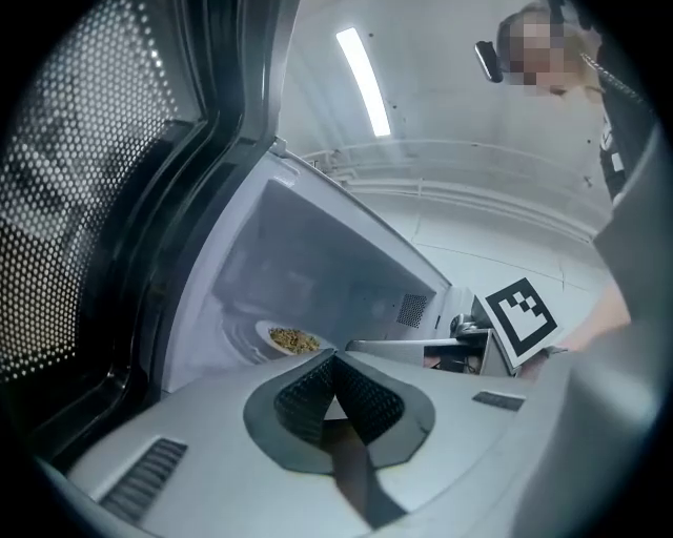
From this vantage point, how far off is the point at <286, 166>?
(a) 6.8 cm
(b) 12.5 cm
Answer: b
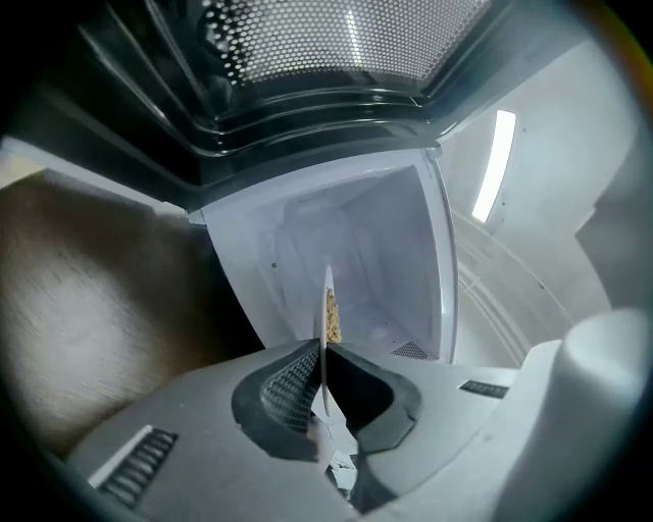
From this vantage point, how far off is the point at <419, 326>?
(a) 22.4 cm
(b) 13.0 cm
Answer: a
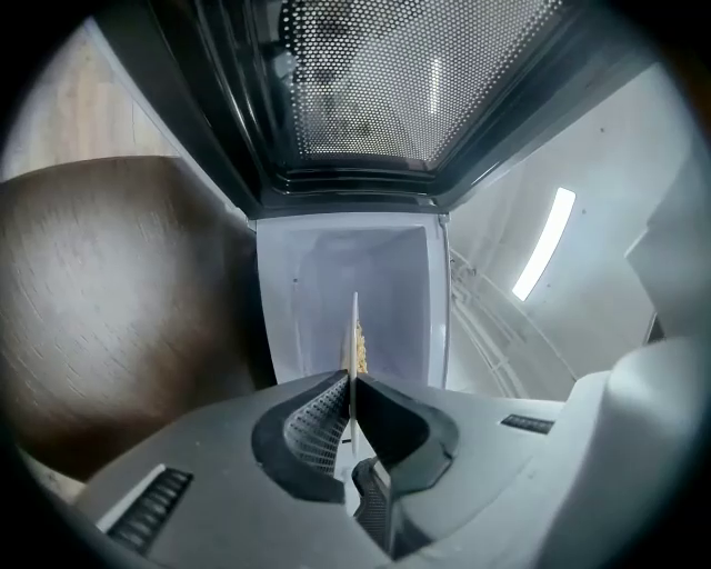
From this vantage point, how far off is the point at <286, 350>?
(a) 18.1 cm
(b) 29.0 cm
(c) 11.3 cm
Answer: a
